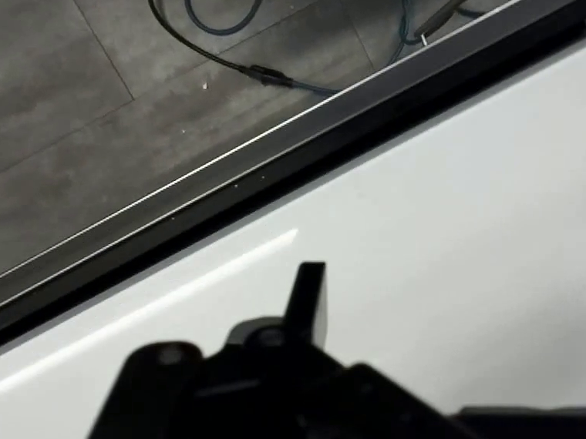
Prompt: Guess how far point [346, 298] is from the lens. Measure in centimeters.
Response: Looks like 34.4 cm.

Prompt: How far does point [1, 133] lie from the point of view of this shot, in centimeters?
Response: Maybe 124.3 cm.

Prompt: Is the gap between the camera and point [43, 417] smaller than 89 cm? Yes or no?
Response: Yes

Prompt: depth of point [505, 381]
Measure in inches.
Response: 13.6 in.

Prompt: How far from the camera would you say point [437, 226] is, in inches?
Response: Estimated at 13.0 in.

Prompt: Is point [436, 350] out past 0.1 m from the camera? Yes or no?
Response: Yes

